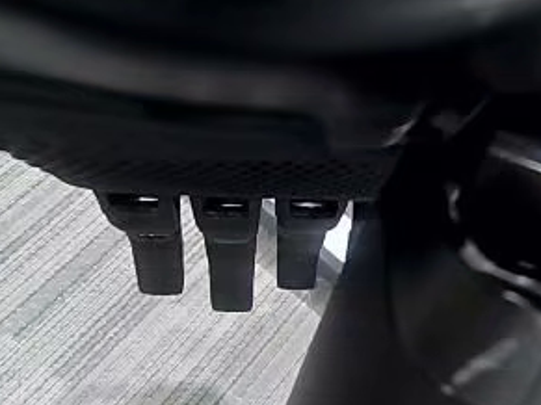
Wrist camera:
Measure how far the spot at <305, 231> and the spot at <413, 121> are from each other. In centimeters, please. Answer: 7.5 cm
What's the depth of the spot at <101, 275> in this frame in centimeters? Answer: 64.4 cm
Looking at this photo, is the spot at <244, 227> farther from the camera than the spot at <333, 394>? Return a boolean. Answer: true
